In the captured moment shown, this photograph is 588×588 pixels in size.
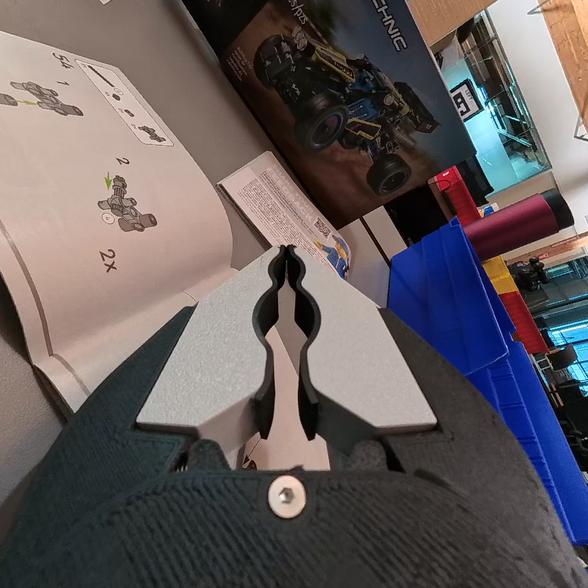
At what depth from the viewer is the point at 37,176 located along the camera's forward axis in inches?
3.95

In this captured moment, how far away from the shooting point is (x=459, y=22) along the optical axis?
0.31m

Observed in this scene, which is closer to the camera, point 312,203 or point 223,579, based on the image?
point 223,579

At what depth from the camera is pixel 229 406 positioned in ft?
0.22

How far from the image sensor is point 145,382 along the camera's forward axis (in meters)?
0.07

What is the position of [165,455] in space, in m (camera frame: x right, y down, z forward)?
(-0.024, 0.030, 0.060)

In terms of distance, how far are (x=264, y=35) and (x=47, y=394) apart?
0.940 ft

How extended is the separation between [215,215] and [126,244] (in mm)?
56

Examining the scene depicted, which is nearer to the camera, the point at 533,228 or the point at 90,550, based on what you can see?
the point at 90,550

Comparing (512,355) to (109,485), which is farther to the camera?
(512,355)

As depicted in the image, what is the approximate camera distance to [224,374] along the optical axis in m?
0.07

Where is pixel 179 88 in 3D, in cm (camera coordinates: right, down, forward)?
(-7.9, -14.2, 20.7)

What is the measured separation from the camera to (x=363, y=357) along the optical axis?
0.08 m

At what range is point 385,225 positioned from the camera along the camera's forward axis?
0.54m

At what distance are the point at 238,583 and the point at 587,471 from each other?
3507 mm

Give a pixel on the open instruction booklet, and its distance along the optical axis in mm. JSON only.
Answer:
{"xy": [73, 183], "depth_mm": 109}

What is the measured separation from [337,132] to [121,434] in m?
0.28

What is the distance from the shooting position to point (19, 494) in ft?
0.28
